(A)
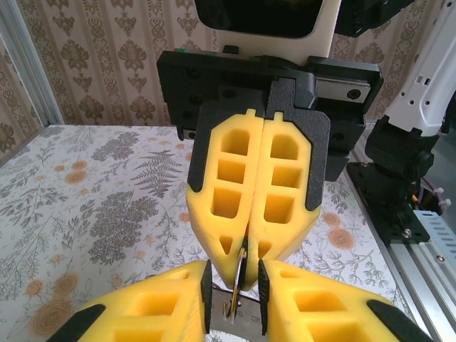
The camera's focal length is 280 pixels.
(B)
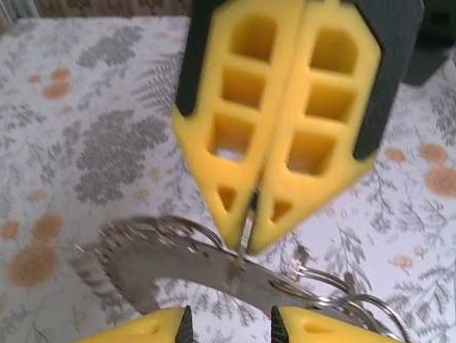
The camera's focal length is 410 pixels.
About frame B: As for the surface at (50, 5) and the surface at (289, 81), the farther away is the surface at (50, 5).
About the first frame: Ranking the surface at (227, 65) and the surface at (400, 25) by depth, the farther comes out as the surface at (400, 25).
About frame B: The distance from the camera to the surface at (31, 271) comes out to 36.2cm.
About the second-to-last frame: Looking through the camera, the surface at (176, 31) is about 62.5cm away.
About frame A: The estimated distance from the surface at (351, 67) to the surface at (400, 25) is 63.4cm.
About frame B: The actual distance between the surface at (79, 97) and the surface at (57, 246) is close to 24.2cm.
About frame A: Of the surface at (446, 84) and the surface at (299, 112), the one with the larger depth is the surface at (446, 84).
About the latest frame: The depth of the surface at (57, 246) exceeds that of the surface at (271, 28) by 28.1cm.
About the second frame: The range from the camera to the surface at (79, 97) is 54.5cm.
